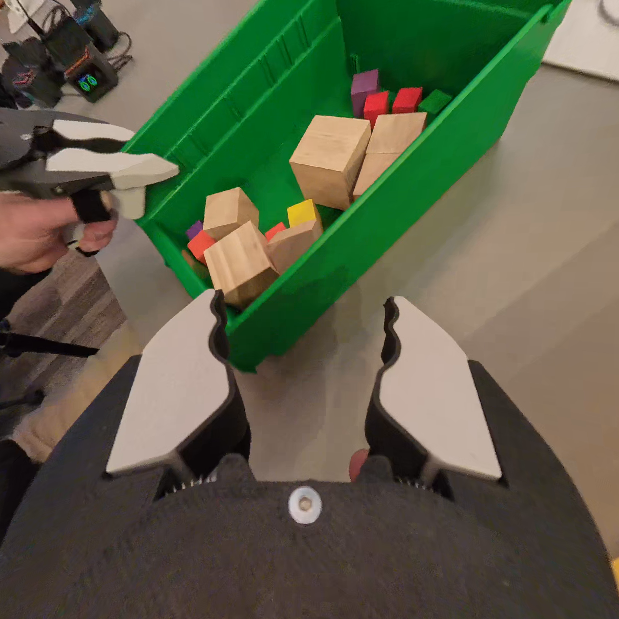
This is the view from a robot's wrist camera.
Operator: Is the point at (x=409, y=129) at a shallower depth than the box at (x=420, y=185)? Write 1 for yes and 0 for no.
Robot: 0
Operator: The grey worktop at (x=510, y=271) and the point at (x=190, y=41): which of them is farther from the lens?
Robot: the point at (x=190, y=41)
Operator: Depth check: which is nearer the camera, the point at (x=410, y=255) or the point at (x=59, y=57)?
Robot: the point at (x=410, y=255)
